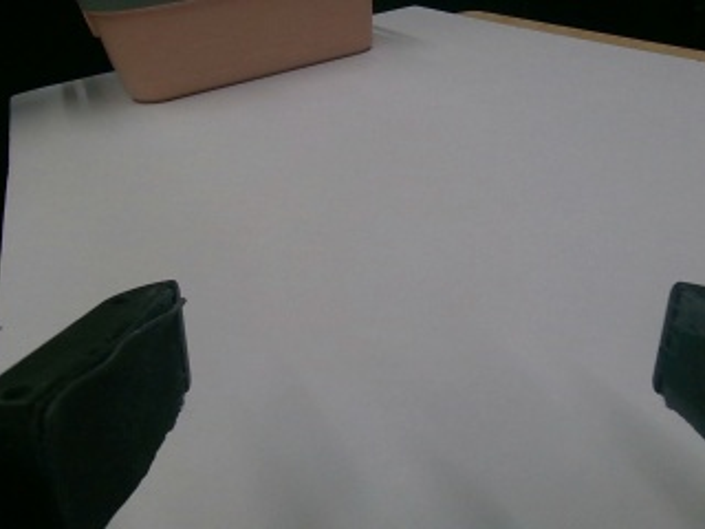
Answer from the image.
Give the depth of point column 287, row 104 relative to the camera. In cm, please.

38.4 cm.

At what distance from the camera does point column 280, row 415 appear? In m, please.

0.158 m.

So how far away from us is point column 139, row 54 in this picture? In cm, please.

38.6 cm.

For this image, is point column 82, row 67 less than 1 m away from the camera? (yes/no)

Yes.

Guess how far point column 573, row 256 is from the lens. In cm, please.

20.3 cm.

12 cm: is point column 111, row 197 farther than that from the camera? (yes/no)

Yes.

